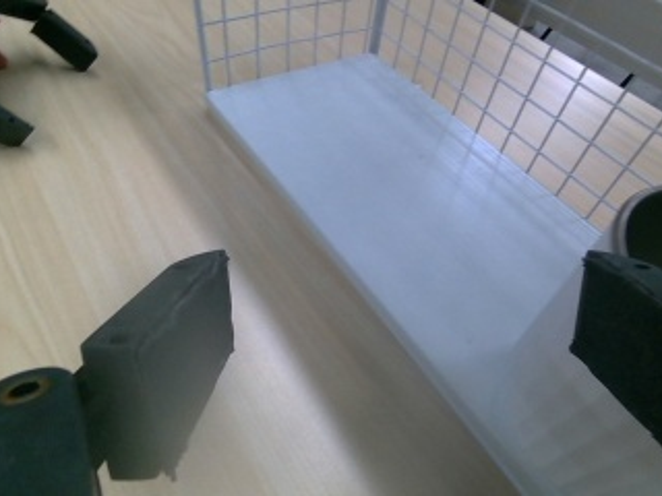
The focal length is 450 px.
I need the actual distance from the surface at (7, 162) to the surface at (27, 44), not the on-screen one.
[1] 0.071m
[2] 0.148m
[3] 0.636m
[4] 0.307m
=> [2]
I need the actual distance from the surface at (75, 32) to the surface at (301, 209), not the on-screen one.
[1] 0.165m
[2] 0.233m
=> [2]
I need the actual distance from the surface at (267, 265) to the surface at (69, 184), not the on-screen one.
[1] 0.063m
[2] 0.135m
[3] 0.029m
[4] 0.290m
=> [2]
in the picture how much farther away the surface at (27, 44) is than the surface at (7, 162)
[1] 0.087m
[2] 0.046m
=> [1]
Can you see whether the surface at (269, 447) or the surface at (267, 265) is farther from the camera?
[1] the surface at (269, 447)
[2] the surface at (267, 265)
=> [2]
